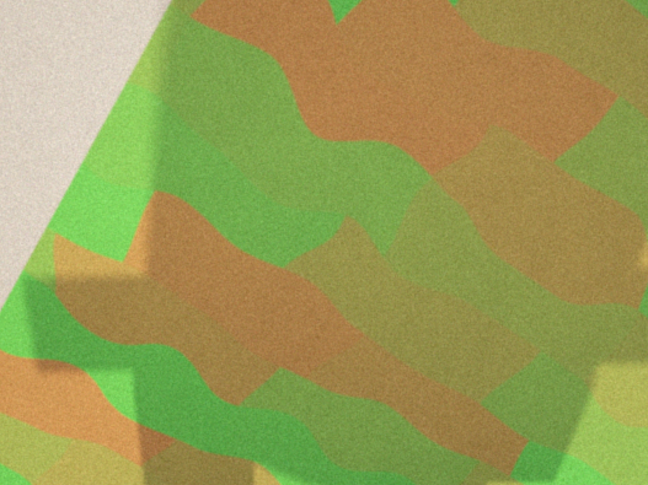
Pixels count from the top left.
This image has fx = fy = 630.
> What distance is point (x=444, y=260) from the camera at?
11.5 centimetres
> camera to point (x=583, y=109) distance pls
10.7 centimetres
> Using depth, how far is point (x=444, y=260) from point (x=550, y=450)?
4.8 centimetres
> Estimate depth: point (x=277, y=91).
10.6 centimetres
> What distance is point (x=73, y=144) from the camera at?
10.8 centimetres
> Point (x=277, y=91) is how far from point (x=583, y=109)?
5.2 centimetres
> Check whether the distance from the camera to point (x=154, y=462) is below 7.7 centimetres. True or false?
false
